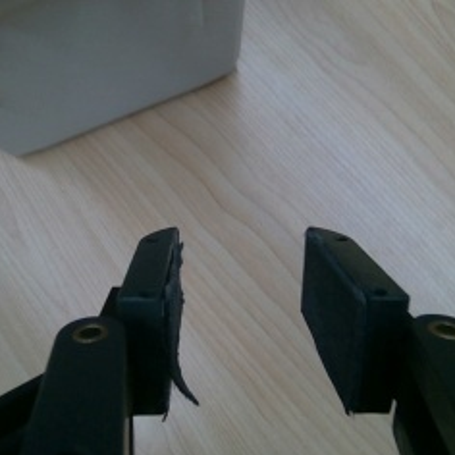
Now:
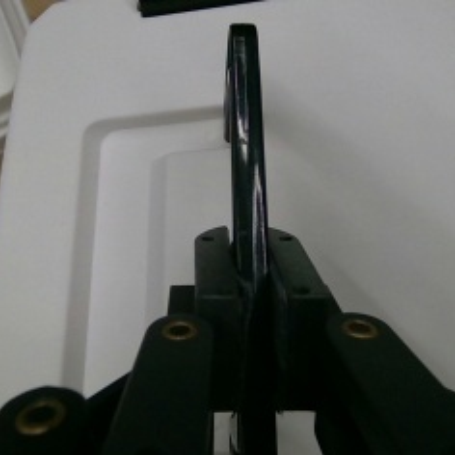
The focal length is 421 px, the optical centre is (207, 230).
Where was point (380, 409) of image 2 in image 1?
on the gripper
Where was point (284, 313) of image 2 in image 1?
on the gripper
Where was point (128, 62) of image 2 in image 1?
out of view
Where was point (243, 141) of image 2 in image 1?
out of view
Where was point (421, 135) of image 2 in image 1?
out of view
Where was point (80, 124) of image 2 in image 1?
out of view
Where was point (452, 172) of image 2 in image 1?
out of view
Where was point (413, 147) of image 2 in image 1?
out of view
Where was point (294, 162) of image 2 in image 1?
out of view
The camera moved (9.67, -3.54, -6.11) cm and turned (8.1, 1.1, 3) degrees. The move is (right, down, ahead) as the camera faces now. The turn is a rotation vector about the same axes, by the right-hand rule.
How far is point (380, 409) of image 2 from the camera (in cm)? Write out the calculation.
In image 1: it moves with the camera, so can't triangulate
Estimated depth: about 5.2 cm
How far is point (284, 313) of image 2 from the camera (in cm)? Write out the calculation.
In image 1: it moves with the camera, so can't triangulate
Estimated depth: about 7.4 cm
